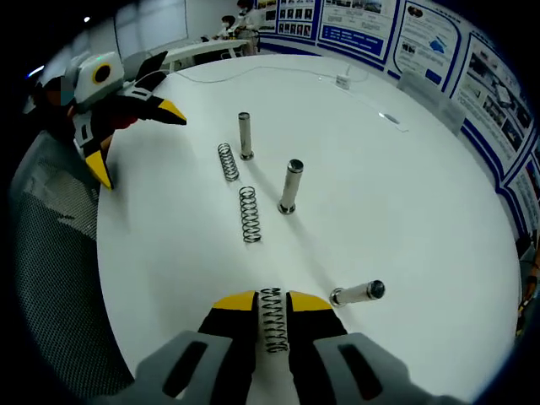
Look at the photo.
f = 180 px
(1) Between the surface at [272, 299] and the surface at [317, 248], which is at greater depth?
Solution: surface at [317, 248]
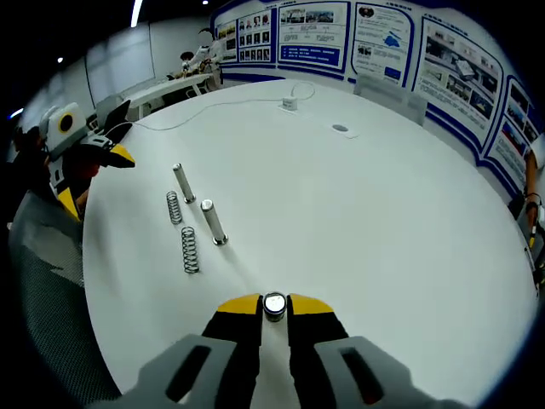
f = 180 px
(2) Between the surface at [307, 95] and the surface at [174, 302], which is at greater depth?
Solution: surface at [307, 95]
